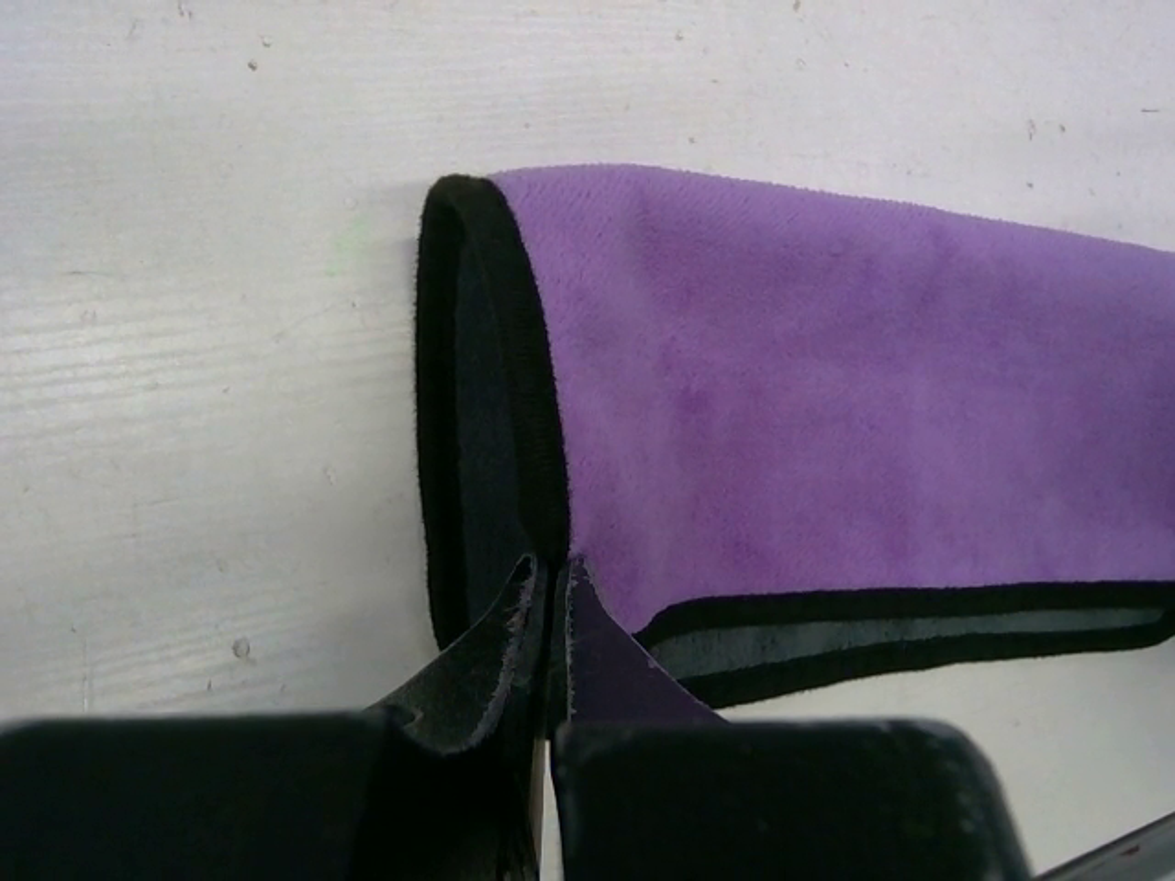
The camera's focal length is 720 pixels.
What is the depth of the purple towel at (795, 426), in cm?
21.1
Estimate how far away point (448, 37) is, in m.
0.19
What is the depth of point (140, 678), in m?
0.17
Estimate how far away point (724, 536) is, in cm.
20.4
